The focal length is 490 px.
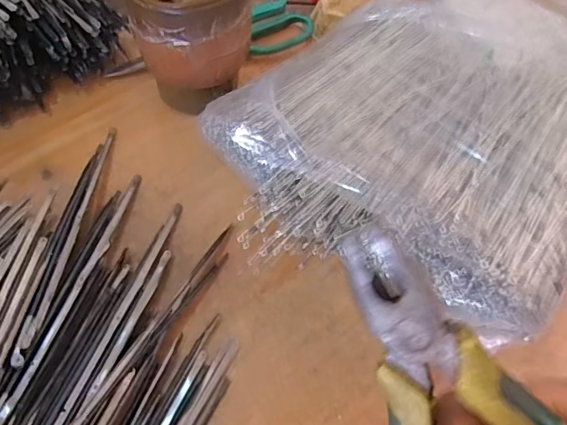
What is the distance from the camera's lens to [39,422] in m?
0.24

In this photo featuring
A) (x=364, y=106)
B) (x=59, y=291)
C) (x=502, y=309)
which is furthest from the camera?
(x=364, y=106)

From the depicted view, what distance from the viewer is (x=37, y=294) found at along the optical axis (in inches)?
10.71

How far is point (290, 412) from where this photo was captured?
0.28m

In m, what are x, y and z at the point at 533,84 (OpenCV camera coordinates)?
(0.160, -0.083, 0.327)

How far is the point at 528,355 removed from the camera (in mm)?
308

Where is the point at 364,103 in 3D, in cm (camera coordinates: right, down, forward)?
(5.1, -7.1, 31.5)

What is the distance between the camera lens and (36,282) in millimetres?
276

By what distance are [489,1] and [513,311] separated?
332mm

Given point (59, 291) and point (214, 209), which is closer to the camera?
point (59, 291)

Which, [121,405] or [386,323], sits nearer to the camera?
[386,323]

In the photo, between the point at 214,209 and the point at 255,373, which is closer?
the point at 255,373

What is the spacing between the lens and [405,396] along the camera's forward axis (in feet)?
0.55

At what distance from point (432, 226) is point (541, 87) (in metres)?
0.14

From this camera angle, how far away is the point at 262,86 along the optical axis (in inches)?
12.35

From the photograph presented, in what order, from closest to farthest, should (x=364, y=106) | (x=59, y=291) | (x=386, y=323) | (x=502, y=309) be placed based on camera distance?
1. (x=386, y=323)
2. (x=502, y=309)
3. (x=59, y=291)
4. (x=364, y=106)

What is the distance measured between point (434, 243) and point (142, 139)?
0.23m

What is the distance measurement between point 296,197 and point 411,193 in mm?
63

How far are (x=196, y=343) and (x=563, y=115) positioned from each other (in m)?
0.26

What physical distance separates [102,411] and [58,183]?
0.512 ft

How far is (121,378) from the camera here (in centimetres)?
26.8

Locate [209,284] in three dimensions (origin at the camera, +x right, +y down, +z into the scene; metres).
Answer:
(-0.048, 0.045, 0.312)

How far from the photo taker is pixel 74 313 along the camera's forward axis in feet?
0.91
